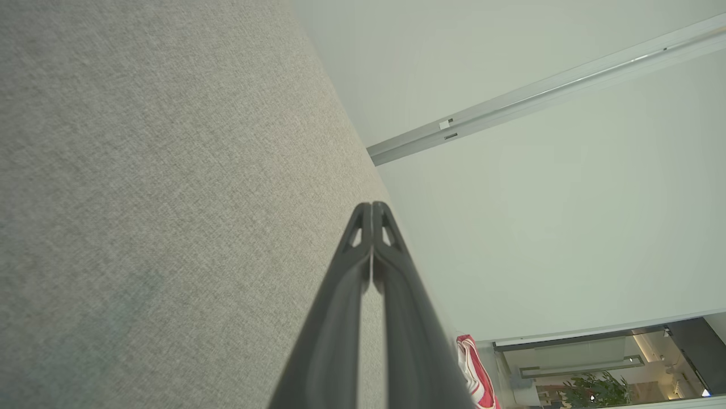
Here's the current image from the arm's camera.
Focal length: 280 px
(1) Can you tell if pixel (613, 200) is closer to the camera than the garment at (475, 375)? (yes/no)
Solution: No.
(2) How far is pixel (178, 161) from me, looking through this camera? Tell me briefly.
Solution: Looking through the camera, pixel (178, 161) is about 152 mm away.
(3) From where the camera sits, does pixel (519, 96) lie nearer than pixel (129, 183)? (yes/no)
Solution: No.
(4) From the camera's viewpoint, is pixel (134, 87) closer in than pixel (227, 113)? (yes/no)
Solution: Yes.
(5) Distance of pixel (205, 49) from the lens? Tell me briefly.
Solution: The range from the camera to pixel (205, 49) is 188 mm.
